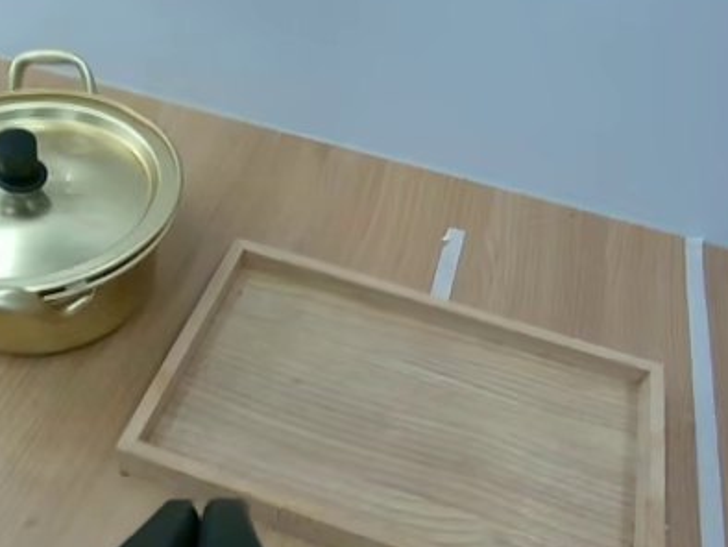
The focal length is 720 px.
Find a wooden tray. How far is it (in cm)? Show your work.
Pixel: (411, 422)
Opposite edges: (175, 342), (664, 515)
Size in the image = sqrt((664 - 175)^2 + (515 - 342)^2) = 519 px
Real size ≈ 26.0 cm
Depth = focal length * real size / size in the image = 720 * 26.0 / 519 = 36.1 cm
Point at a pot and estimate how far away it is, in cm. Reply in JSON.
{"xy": [19, 222], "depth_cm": 36.5}
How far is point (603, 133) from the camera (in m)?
0.47
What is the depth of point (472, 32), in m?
0.45
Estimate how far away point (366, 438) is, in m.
0.38
